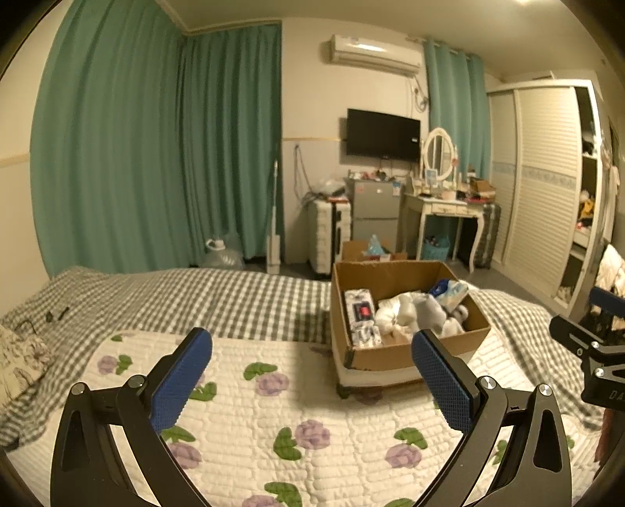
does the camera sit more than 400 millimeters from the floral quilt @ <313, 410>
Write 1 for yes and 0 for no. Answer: 0
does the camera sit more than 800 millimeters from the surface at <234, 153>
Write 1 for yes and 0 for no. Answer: 1
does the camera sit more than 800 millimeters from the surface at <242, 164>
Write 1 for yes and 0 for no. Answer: 1
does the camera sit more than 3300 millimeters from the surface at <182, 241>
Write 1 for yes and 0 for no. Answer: 0
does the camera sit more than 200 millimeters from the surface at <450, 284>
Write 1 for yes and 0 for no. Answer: 1
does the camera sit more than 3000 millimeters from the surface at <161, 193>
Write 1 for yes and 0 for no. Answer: 0
